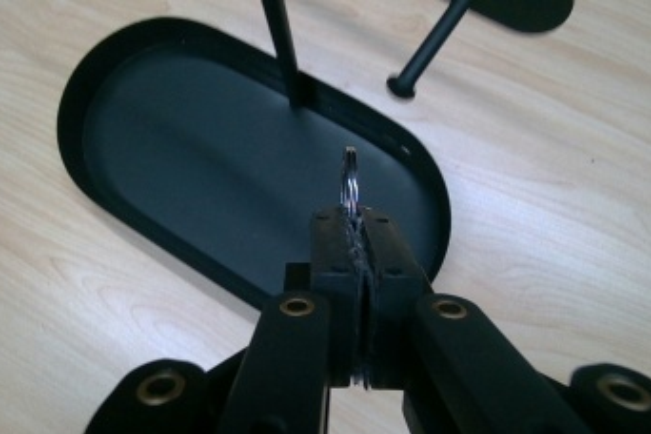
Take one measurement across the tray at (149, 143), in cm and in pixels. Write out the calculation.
Physical size ≈ 16.0 cm
Edge pixels: (199, 271), (310, 76)
Size in the image = √((310 − 199)² + (271 − 76)²) = 224 px
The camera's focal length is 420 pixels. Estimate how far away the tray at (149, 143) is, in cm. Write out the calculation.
Distance = focal length × physical size ÷ size in the image = 420 × 16.0 ÷ 224 = 30.0 cm
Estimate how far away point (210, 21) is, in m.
0.337
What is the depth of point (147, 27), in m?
0.308
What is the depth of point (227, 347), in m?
0.289
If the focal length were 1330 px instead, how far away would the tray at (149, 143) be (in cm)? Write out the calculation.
Distance = focal length × physical size ÷ size in the image = 1330 × 16.0 ÷ 224 = 95.0 cm
